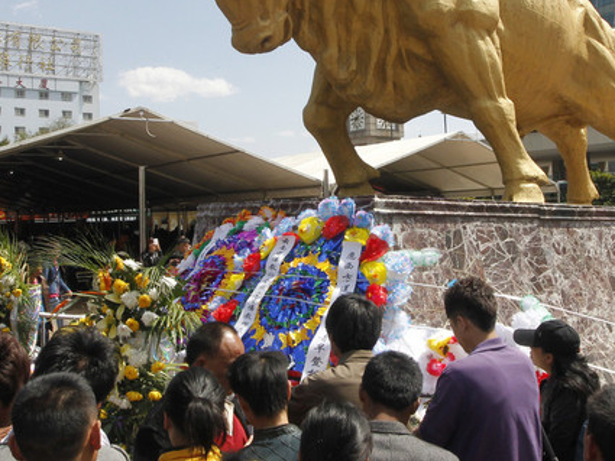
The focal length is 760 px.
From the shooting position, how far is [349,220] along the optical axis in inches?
202

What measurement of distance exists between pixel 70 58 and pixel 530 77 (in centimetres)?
5628

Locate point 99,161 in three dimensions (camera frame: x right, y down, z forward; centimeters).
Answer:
(-448, -152, 1675)

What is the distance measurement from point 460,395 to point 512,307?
2.92 m

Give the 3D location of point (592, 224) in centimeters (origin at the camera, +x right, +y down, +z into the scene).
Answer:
(255, -5, 667)

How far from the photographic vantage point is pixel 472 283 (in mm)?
3136

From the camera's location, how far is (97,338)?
9.61 ft

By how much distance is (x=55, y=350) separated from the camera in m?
2.82

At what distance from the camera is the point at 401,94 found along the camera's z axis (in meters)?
6.41

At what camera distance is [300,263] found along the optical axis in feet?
16.8

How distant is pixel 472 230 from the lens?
18.6ft

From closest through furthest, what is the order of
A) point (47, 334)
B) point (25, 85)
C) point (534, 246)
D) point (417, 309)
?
point (417, 309) → point (534, 246) → point (47, 334) → point (25, 85)

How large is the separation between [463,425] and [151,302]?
1.87m

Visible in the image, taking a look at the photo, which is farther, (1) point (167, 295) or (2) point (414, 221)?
(2) point (414, 221)

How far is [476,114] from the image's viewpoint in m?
6.20

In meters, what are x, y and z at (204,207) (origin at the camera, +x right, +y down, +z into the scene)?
(-0.96, -0.23, 7.31)

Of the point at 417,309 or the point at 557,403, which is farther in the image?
the point at 417,309

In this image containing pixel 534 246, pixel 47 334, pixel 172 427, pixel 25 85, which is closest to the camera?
pixel 172 427

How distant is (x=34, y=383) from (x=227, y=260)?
396 cm

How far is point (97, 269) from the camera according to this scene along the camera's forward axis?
4.49m

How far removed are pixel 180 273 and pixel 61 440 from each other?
13.8ft

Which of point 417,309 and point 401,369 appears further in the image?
point 417,309

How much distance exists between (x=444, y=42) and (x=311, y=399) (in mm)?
3916
